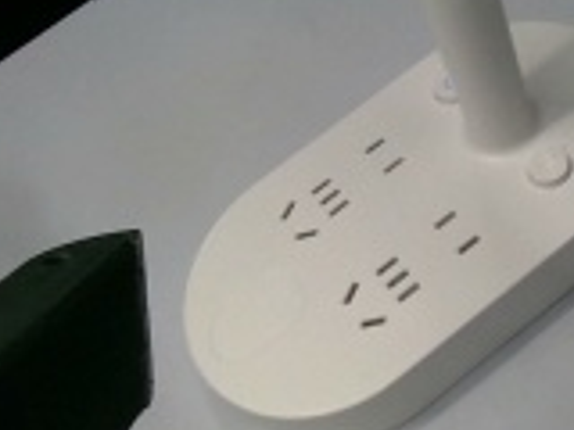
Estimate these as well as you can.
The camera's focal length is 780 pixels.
**Question:** What's the camera's distance to the point at (518, 356)?
**Answer:** It's roughly 246 millimetres from the lens.

**Question:** How far does the point at (191, 163) lie from the point of view of this shot?
**Answer:** It's about 359 millimetres away.

**Question:** The point at (52, 238) is how far from the point at (518, 356)?
**Answer:** approx 220 millimetres

**Question:** I'm wondering how far the point at (59, 84) is from the point at (73, 145).
**Answer:** I get 51 millimetres.

**Question:** What's the range from the camera to the point at (23, 51)?
**Answer:** I'd say 463 millimetres.

**Question:** Find the distance between the point at (52, 238) and the camera.
**Answer:** 370 millimetres or so.

**Question:** Estimate how far from the lens the point at (59, 84) is.
**Answer:** The point at (59, 84) sits about 433 millimetres away.

